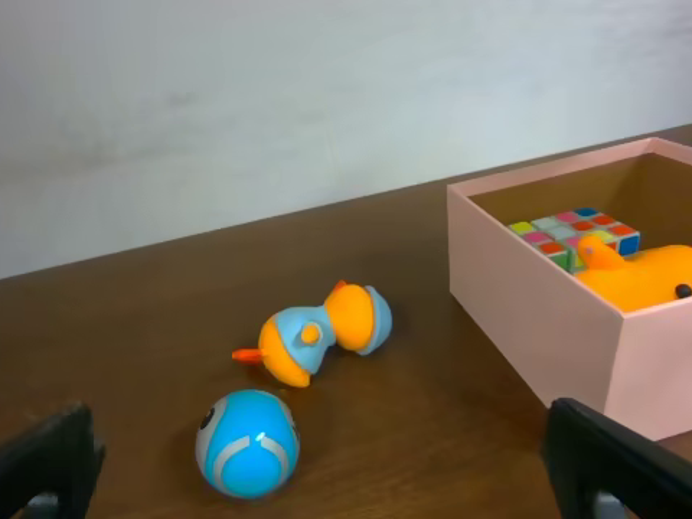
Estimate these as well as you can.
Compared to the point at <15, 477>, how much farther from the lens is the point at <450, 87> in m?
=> 0.535 meters.
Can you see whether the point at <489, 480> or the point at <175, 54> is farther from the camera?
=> The point at <175, 54>.
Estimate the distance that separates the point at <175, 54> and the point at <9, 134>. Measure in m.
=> 0.210 meters.
